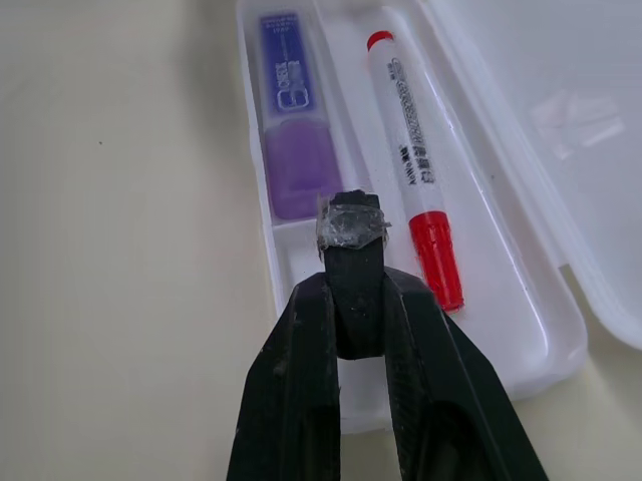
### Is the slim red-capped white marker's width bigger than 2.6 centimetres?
no

